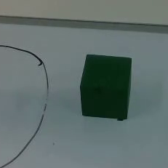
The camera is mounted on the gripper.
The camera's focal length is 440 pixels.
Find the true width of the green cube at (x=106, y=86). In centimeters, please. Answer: 5.0 cm
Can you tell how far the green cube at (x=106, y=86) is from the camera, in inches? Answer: 17.7 in
